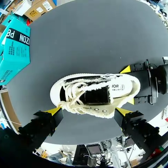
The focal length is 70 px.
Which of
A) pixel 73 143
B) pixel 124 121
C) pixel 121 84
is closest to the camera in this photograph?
pixel 124 121

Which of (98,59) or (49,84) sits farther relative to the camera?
(49,84)

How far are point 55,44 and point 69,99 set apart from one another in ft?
0.664

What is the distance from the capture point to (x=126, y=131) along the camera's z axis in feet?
0.194

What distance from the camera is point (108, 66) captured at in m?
0.214

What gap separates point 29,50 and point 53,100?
10.32 inches

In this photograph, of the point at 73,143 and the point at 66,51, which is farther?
the point at 73,143

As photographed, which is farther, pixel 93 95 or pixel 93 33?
pixel 93 33

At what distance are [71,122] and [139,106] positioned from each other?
263 millimetres

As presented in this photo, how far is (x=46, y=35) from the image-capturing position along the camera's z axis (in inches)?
9.07

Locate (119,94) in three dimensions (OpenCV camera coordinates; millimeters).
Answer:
(100, 32, 193)

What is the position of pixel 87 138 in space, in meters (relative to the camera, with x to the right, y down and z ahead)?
(0.013, 0.231, 0.254)

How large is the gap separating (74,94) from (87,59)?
0.124 metres

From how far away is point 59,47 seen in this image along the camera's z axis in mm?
228

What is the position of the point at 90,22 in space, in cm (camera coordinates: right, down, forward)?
(2.0, -22.9, 20.3)

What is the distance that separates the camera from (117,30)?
0.639 ft

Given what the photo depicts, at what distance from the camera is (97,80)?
170 mm

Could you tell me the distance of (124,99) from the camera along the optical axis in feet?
0.563

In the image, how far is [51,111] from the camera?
88 millimetres

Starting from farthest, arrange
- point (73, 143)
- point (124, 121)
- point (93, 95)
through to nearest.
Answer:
point (73, 143), point (93, 95), point (124, 121)

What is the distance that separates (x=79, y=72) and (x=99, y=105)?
0.385 ft

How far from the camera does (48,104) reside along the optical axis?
25.8cm
